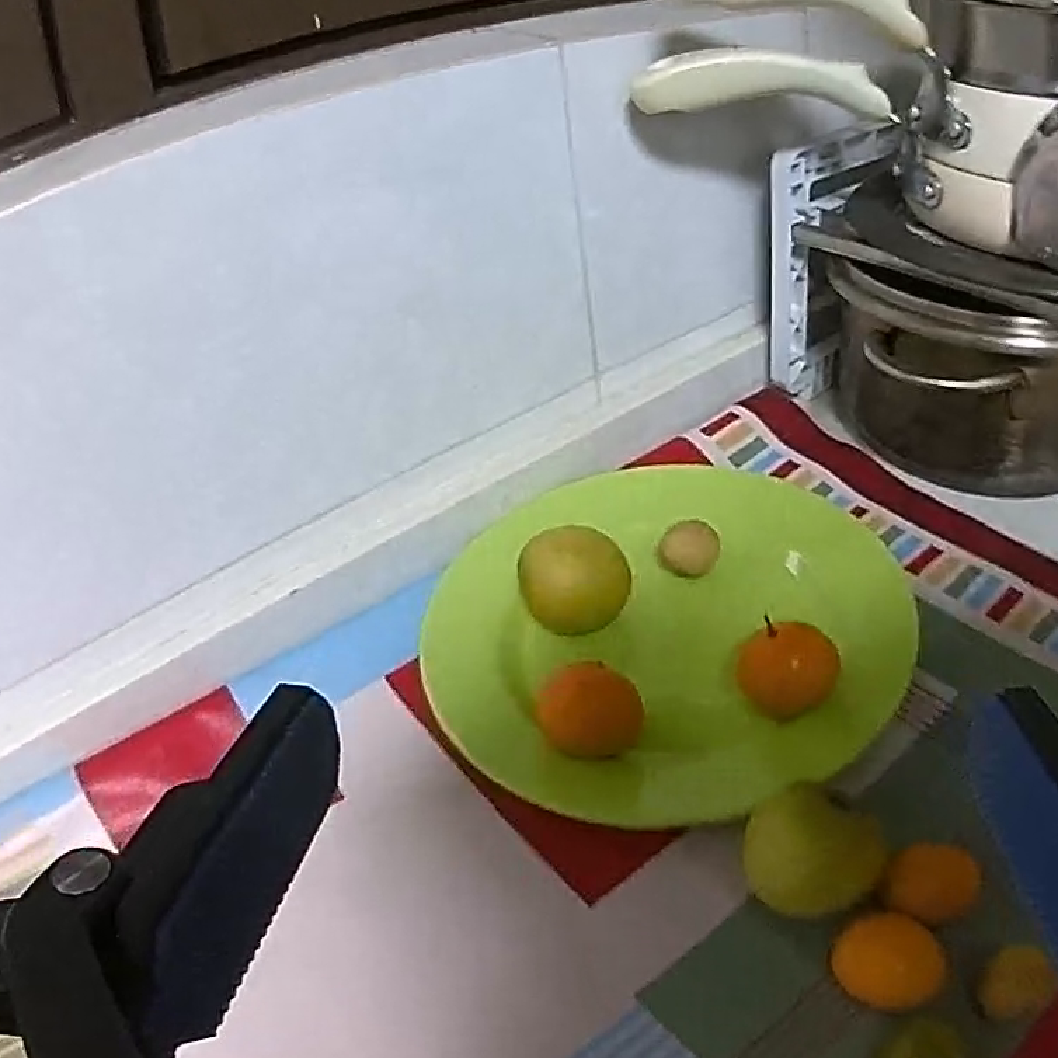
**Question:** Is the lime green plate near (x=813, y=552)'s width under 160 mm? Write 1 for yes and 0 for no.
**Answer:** 0

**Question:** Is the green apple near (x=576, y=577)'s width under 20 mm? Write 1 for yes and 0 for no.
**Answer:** 0

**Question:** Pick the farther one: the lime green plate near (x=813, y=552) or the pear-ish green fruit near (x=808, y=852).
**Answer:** the lime green plate

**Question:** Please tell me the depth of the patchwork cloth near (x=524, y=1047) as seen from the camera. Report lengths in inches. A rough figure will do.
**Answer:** about 9 in

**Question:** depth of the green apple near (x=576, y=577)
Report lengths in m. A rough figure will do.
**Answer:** about 0.37 m

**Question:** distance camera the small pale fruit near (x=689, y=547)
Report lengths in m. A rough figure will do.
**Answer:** about 0.41 m

